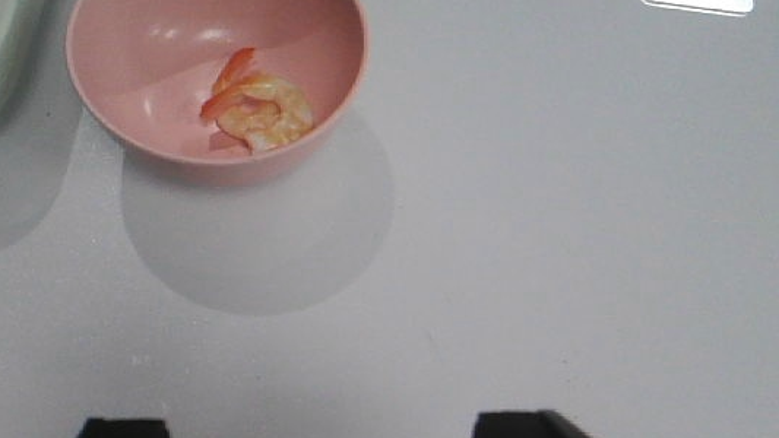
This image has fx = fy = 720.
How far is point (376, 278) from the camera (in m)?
0.344
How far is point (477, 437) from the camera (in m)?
0.105
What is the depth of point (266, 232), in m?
0.351
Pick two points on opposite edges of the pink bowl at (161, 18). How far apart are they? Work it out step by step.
Actual span ≈ 12.9 cm
Edge pixels: (67, 62), (366, 62)
Span in pixels = 366 - 67 = 299 px
